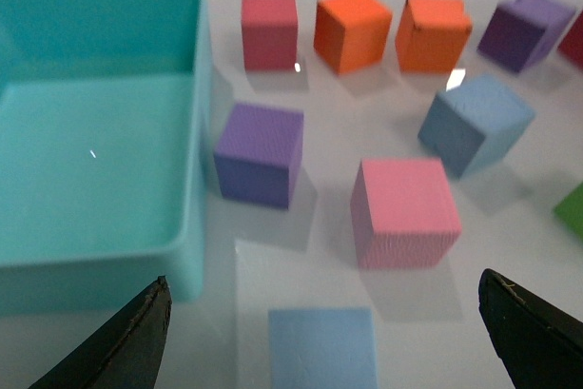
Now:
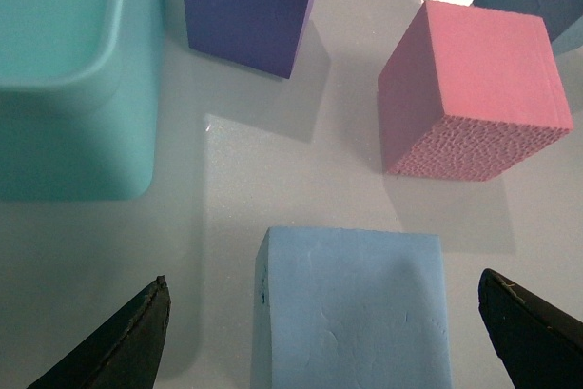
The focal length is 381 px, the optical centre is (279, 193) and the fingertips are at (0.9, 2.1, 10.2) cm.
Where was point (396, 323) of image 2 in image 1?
[344, 362]
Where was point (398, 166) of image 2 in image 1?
[365, 264]
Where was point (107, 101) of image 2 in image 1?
[181, 253]
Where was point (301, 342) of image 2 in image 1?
[287, 375]
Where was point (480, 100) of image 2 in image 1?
[398, 220]
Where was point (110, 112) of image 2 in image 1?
[182, 258]
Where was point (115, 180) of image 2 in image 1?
[181, 291]
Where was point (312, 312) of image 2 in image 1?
[294, 358]
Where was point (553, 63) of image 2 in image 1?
[447, 188]
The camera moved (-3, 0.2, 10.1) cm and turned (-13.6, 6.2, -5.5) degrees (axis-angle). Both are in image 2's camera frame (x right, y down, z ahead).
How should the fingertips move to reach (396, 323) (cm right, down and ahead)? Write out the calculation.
Match in image 1: (344, 362)
Lens distortion: small
With the camera's turn undone = (344, 362) rotated by (13.6, -6.2, 5.5) degrees = (288, 264)
Disparity in x = 288 - 396 = -108 px
Pixels from centre = 288 - 279 = 9 px
Depth = (focal length · move right - pixels from centre · move ahead) / disparity = (381 · (-3) - 9 · 10.1) / (-108) = (-1143 - 90.9) / (-108) = -1233.9 / (-108) = 11.4 cm
Right of the camera = (x - centre x) · depth / focal length = (396 - 279) · 11.4 / 381 = 3.5 cm
Down from the camera = (y - centre y) · depth / focal length = (323 - 193) · 11.4 / 381 = 3.9 cm
From the fingertips = (right, down, depth) - fingertips = (3.5, 3.9, 11.4) - (0.9, 2.1, 10.2) = (2.6, 1.8, 1.2) cm
Would closing now pinch that exact spot? no
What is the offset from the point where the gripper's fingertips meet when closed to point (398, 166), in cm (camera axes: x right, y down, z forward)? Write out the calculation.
Match in image 1: (365, 264)
Lens distortion: small
With the camera's turn undone = (365, 264) rotated by (13.6, -6.2, 5.5) degrees = (319, 178)
Disparity in x = 319 - 398 = -79 px
Pixels from centre = 319 - 279 = 40 px
Depth = (focal length · move right - pixels from centre · move ahead) / disparity = (381 · (-3) - 40 · 10.1) / (-79) = (-1143 - 404) / (-79) = -1547 / (-79) = 19.6 cm
Right of the camera = (x - centre x) · depth / focal length = (398 - 279) · 19.6 / 381 = 6.1 cm
Down from the camera = (y - centre y) · depth / focal length = (166 - 193) · 19.6 / 381 = -1.4 cm
From the fingertips = (right, down, depth) - fingertips = (6.1, -1.4, 19.6) - (0.9, 2.1, 10.2) = (5.2, -3.5, 9.4) cm
Would closing now pinch that exact spot? no
